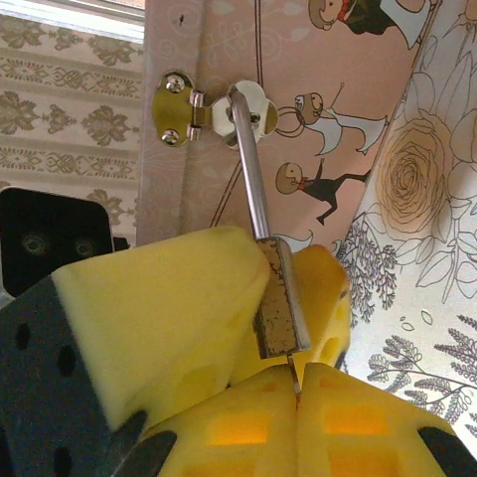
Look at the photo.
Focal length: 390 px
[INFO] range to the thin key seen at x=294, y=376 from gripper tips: 1.2 centimeters
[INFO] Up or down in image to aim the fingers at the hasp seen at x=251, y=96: up
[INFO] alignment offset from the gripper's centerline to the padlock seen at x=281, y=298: left by 0.3 centimeters, up by 2.2 centimeters
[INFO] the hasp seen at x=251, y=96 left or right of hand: left
